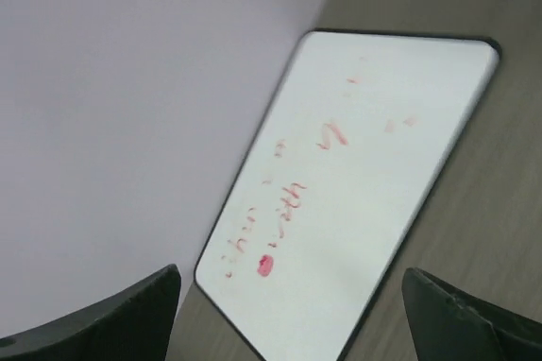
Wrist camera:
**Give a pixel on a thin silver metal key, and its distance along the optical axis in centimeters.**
No thin silver metal key in view, so I can't say.

